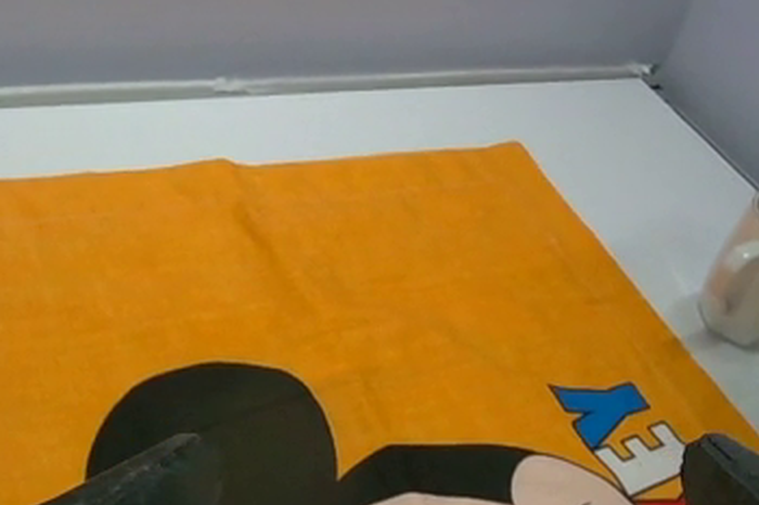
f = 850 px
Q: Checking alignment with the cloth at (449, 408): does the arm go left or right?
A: left
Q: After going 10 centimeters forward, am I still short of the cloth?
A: yes
